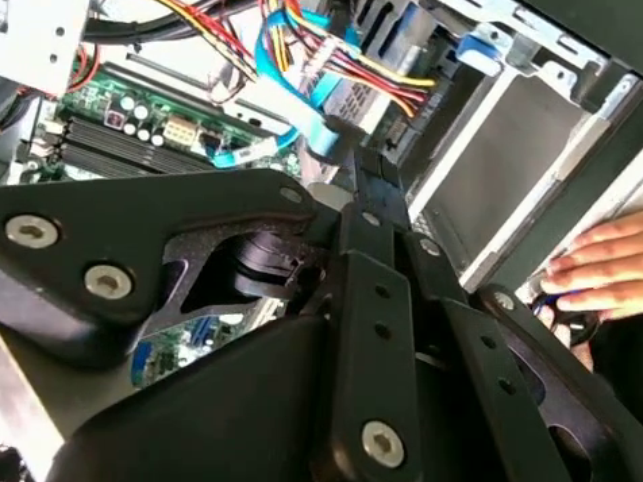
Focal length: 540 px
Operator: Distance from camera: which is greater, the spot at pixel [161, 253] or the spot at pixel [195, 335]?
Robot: The spot at pixel [195, 335].
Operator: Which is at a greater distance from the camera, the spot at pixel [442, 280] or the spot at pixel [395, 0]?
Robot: The spot at pixel [395, 0].
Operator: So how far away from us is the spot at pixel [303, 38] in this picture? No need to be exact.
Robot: 0.20 m.
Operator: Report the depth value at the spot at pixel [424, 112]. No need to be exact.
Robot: 0.22 m.
